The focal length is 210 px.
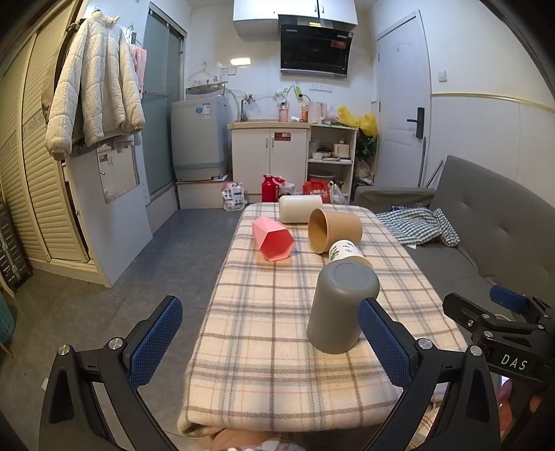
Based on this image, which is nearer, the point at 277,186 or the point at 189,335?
the point at 189,335

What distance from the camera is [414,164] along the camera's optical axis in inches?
53.34

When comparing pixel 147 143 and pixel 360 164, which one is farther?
pixel 360 164

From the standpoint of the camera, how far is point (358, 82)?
1.80 m

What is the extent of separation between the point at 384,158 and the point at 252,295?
215.8cm

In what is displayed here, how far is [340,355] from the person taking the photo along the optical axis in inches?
8.92

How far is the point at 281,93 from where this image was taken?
6.374ft

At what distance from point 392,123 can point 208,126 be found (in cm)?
174.2

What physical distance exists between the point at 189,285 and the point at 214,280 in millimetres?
146

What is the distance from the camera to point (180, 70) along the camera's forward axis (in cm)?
169.0

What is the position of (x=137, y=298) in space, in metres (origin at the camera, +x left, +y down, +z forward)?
(0.710, 0.329, 0.959)

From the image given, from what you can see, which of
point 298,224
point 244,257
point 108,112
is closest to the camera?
point 244,257

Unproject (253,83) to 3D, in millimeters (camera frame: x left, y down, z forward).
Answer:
(181, -1687, 1892)

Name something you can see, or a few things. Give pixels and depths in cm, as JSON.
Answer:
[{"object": "pink cup", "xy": [272, 238], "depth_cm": 38.3}]

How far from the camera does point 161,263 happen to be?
1.25 m

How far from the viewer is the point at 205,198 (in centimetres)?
202.3

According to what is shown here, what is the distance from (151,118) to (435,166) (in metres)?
2.23

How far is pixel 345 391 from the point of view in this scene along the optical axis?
0.18 meters
